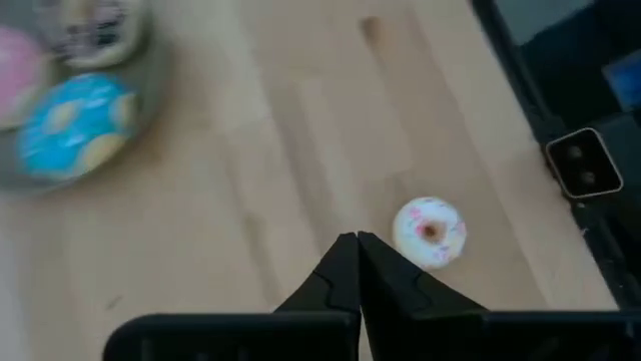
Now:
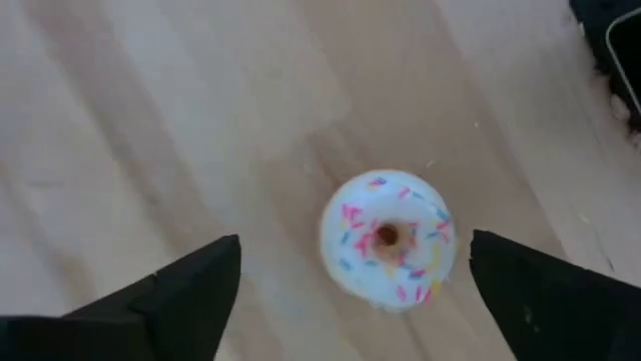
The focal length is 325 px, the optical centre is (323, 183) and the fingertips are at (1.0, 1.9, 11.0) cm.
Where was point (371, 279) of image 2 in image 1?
[421, 249]
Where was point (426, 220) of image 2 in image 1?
[451, 221]
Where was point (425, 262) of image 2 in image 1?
[449, 243]
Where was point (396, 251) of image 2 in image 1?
[434, 238]
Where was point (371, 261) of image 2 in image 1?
[422, 240]
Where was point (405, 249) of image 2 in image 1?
[439, 237]
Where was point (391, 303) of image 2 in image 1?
[432, 260]
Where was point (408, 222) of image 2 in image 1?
[442, 221]
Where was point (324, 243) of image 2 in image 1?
[396, 232]
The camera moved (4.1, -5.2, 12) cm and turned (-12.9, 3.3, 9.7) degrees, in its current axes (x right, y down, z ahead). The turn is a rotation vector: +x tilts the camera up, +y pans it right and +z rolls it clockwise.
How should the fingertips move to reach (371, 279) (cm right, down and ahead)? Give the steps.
Match in image 1: (421, 249)
Lens distortion: small
With the camera's turn undone = (421, 249) rotated by (12.9, -3.3, -9.7) degrees = (403, 160)
Parallax in y = 160 - 279 = -119 px
Pixels from centre = 160 - 183 = -23 px
Depth = (focal length × move down - pixels from centre × move ahead) / parallax = (325 × (-5.2) - (-23) × 12) / (-119) = (-1690 - (-276)) / (-119) = -1414 / (-119) = 11.9 cm
Right of the camera = (x - centre x) × depth / focal length = (371 - 323) × 11.9 / 325 = 1.8 cm
Down from the camera = (y - centre y) × depth / focal length = (279 - 183) × 11.9 / 325 = 3.5 cm
From the fingertips = (right, down, depth) - fingertips = (1.8, 3.5, 11.9) - (1.0, 1.9, 11.0) = (0.8, 1.6, 0.9) cm
Between the fingers? maybe
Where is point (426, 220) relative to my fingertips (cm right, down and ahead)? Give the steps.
Match in image 1: (451, 221)
Lens distortion: small
With the camera's turn undone = (451, 221) rotated by (12.9, -3.3, -9.7) degrees = (429, 128)
Parallax in y = 128 - 220 = -92 px
Pixels from centre = 128 - 183 = -55 px
Depth = (focal length × move down - pixels from centre × move ahead) / parallax = (325 × (-5.2) - (-55) × 12) / (-92) = (-1690 - (-660)) / (-92) = -1030 / (-92) = 11.2 cm
Right of the camera = (x - centre x) × depth / focal length = (426 - 323) × 11.2 / 325 = 3.5 cm
Down from the camera = (y - centre y) × depth / focal length = (220 - 183) × 11.2 / 325 = 1.3 cm
From the fingertips = (right, down, depth) - fingertips = (3.5, 1.3, 11.2) - (1.0, 1.9, 11.0) = (2.5, -0.6, 0.2) cm
Between the fingers? maybe
